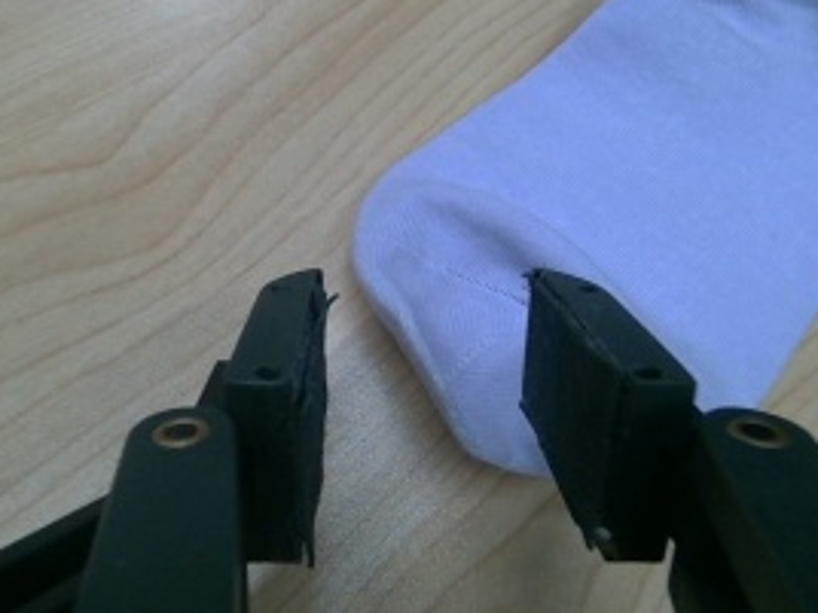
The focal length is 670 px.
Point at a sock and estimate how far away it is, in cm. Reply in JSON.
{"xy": [691, 166], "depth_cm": 14.9}
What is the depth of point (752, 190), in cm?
14.7
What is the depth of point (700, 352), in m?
0.125
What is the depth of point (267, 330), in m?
0.082
